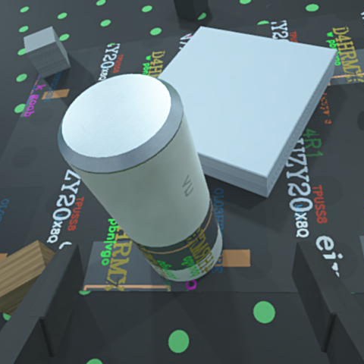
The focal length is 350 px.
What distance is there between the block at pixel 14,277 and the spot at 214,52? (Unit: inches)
9.6 in

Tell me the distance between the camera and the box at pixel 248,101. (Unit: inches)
10.8 in

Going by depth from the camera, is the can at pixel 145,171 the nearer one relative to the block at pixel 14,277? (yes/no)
yes

